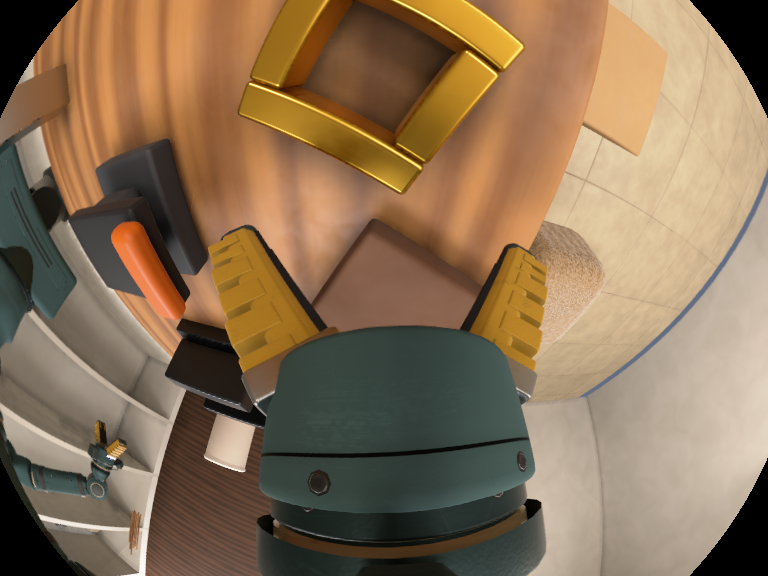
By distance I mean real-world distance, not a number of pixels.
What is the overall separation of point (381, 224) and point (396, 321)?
0.081m

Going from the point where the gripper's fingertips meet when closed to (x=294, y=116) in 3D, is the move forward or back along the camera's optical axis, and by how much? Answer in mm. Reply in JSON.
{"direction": "back", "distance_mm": 29}

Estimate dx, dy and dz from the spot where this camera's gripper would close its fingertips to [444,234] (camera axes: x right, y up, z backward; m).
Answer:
(0.041, 0.021, -0.046)

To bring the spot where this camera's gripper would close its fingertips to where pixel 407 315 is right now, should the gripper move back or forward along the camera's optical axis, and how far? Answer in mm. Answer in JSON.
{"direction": "forward", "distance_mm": 77}

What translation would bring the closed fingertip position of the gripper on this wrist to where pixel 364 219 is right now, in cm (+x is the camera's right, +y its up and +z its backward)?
(-1.3, 3.0, -4.4)

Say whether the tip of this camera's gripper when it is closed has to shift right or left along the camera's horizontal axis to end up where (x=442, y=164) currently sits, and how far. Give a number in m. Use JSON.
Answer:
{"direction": "right", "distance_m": 0.033}

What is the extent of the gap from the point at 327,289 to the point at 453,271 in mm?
92

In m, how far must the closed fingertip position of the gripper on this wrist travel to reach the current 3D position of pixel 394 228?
0.053

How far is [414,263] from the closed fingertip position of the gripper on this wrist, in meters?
0.044

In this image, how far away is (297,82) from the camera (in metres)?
0.089

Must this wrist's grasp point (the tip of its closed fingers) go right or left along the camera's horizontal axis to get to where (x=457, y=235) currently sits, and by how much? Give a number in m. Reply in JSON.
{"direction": "right", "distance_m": 0.050}

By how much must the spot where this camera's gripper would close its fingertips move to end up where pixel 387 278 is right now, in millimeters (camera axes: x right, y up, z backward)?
(2, -9, -50)

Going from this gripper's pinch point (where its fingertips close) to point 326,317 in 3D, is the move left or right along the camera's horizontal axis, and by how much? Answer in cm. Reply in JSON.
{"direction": "left", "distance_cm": 4.8}

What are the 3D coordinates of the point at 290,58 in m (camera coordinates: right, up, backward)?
(-0.039, 0.095, -0.069)

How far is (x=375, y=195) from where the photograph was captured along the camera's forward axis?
148 mm

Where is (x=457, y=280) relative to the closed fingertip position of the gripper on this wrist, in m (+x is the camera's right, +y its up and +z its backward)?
(0.051, -0.010, -0.054)

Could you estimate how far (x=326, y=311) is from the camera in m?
0.200

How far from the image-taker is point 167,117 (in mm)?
101

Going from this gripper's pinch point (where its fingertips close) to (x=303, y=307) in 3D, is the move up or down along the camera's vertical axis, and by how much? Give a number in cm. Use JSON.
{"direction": "down", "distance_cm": 2.1}

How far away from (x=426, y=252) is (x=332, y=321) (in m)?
0.098
